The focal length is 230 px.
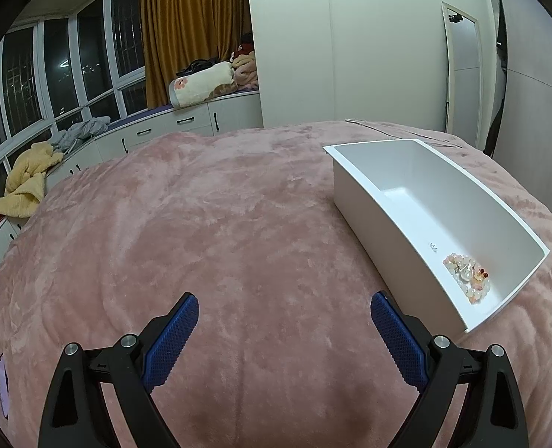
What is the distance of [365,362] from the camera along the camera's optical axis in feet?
0.550

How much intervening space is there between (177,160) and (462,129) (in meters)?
1.733

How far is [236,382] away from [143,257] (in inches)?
7.78

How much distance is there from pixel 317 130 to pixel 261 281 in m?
0.501

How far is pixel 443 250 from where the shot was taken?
258 millimetres

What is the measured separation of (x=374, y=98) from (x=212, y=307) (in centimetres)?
132.8

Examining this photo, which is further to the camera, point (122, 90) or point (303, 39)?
point (122, 90)

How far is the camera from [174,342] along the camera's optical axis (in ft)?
0.258

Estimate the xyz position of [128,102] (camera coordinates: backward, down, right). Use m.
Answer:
(-1.751, -1.271, -1.526)

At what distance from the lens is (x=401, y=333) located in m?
0.073

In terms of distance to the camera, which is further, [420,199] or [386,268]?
[420,199]

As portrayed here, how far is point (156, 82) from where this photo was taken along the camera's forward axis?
61.63 inches

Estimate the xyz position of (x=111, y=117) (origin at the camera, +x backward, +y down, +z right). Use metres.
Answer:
(-1.791, -1.172, -1.790)

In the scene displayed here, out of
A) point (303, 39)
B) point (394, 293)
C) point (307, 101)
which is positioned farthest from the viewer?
point (307, 101)

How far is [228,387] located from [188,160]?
1.677 ft

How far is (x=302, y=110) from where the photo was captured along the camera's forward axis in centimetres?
110.4

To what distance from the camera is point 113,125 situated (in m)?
1.543

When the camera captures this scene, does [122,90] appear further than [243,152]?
Yes

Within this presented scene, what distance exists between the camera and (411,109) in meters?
1.106

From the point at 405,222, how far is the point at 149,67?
89.93 inches

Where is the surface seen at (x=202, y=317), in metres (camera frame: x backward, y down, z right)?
(-0.211, 0.095, -0.076)

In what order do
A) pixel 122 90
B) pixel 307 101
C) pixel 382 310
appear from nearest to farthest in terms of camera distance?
pixel 382 310
pixel 307 101
pixel 122 90

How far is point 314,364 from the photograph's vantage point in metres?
0.173
